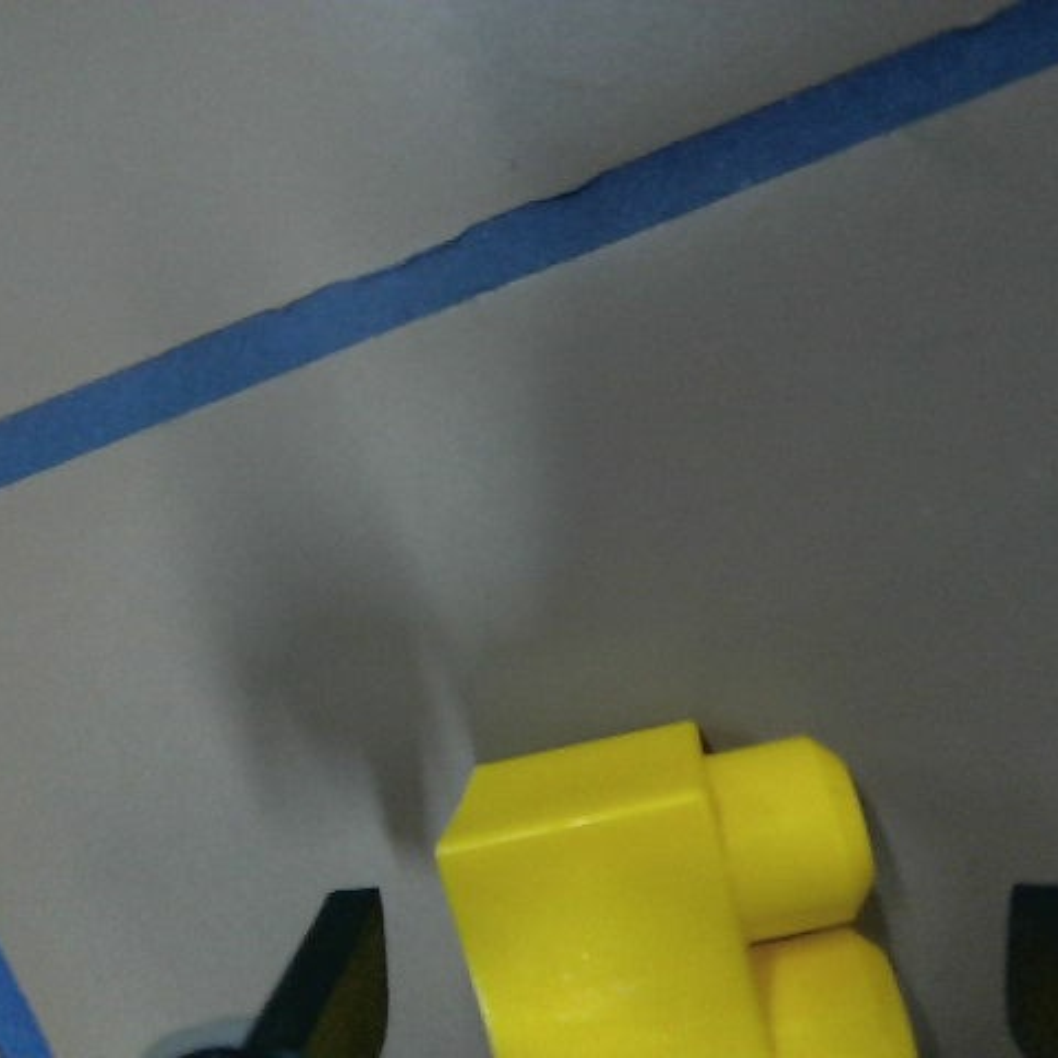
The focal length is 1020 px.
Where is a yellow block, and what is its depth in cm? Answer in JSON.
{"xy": [618, 904], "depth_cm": 13.7}
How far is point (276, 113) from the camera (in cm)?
15.3
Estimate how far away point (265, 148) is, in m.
0.154
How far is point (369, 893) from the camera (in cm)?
14.2
